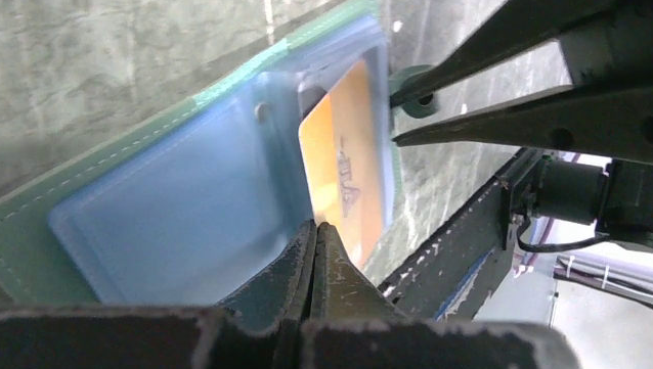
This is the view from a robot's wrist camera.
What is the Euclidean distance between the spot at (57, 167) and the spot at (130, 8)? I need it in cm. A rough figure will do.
It's about 4 cm.

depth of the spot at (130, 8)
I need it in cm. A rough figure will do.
Estimated at 11 cm.

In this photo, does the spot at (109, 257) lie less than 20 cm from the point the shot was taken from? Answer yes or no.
Yes.

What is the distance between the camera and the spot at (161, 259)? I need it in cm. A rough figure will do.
13 cm or so.

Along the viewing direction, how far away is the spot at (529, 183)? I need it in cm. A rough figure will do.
Roughly 44 cm from the viewpoint.

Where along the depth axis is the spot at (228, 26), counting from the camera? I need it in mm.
About 134 mm.

